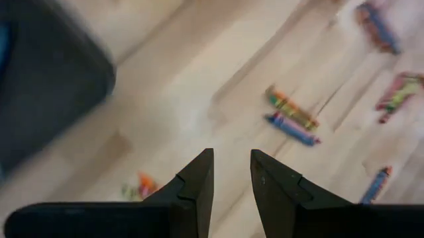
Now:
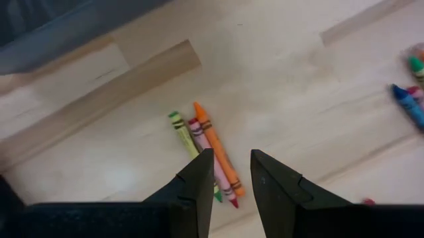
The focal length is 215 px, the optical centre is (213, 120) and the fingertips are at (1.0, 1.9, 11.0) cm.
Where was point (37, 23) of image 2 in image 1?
out of view
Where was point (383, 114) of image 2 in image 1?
[266, 133]
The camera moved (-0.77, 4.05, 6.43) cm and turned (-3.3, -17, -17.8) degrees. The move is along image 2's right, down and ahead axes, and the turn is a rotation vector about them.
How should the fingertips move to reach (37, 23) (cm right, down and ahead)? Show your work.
In image 1: out of view, so can't triangulate
Estimated depth ≈ 16.2 cm
Right of the camera ≈ -13.5 cm
Down from the camera ≈ -7.5 cm
From the fingertips = (right, down, depth) - fingertips = (-13.5, -7.5, 16.2) - (1.0, 1.9, 11.0) = (-14.5, -9.4, 5.2) cm
If I closed now, would that point be between the fingertips? no
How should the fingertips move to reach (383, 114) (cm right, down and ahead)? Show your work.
In image 1: (266, 133)
Lens distortion: small
Without the rotation = (266, 133) rotated by (3.3, 17, 17.8) degrees = (334, 150)
Parallax in x = 334 - 383 = -49 px
Pixels from centre = 334 - 213 = 121 px
Depth = (focal length * move right - pixels from centre * move ahead) / parallax = (215 * (-0.77) - 121 * 6.43) / (-49) = (-165.55 - 778.03) / (-49) = -943.58 / (-49) = 19.3 cm
Right of the camera ≈ 15.4 cm
Down from the camera ≈ -0.6 cm
From the fingertips = (right, down, depth) - fingertips = (15.4, -0.6, 19.3) - (1.0, 1.9, 11.0) = (14.4, -2.5, 8.3) cm
If I closed now, would that point be between the fingertips? no
